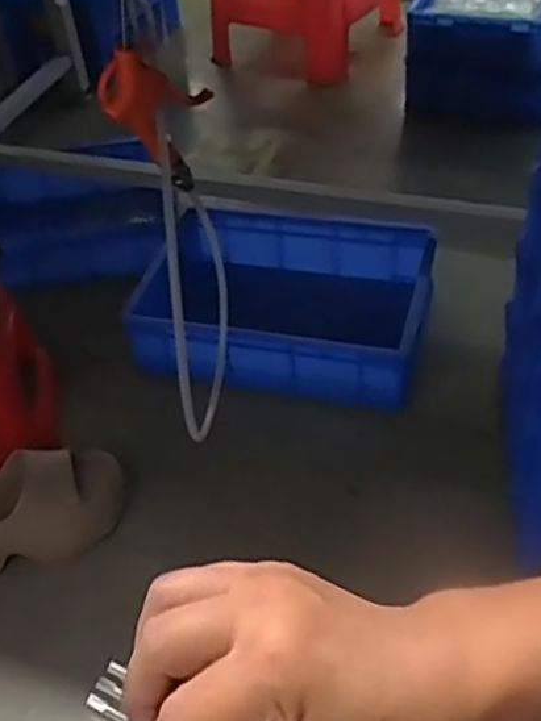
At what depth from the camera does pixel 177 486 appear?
103.1cm

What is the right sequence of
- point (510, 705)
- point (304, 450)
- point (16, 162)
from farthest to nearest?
point (16, 162) → point (304, 450) → point (510, 705)

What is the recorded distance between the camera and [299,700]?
292 millimetres

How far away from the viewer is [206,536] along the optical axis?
1002mm

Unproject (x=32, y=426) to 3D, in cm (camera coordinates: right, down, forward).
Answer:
(-30.1, 8.4, 103.5)

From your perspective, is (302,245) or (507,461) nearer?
(507,461)

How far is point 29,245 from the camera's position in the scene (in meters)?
1.437

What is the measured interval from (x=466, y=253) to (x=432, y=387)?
0.296 meters

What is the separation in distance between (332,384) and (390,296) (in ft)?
1.032

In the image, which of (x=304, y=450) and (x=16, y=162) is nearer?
(x=304, y=450)

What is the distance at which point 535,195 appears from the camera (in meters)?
0.935

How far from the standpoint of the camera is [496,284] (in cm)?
144.9

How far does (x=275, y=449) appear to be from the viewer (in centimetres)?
105.2

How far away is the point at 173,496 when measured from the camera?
102.6cm

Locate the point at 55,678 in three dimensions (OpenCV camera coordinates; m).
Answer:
(-0.232, 0.343, 0.894)

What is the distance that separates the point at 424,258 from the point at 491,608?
1.006 m

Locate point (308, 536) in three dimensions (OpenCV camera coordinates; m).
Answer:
(0.044, 0.210, 1.006)

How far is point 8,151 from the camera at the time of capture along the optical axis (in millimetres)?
1485

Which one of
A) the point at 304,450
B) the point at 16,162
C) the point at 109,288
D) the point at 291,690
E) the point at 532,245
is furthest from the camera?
the point at 16,162

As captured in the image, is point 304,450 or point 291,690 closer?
point 291,690

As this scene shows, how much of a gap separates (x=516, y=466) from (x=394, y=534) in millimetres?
163

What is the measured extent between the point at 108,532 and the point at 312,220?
59.8 centimetres

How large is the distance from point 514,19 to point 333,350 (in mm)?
889
